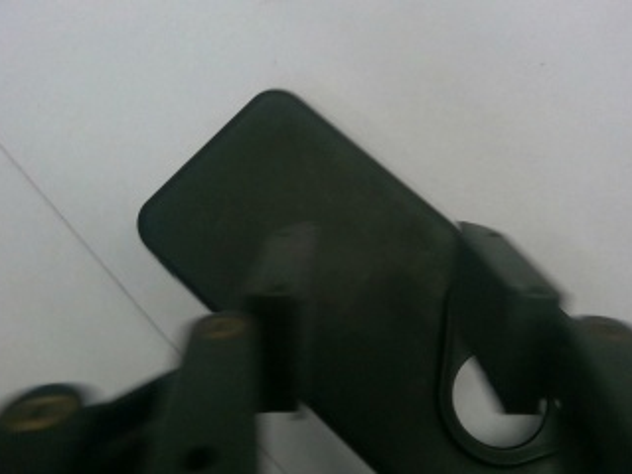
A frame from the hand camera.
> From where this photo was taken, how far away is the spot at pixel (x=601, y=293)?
14.4 cm
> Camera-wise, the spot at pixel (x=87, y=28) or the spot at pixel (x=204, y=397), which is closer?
the spot at pixel (x=204, y=397)
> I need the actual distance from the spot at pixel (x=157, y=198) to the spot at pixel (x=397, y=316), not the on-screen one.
9.3 cm
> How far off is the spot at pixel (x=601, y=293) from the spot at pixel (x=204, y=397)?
14.4 cm
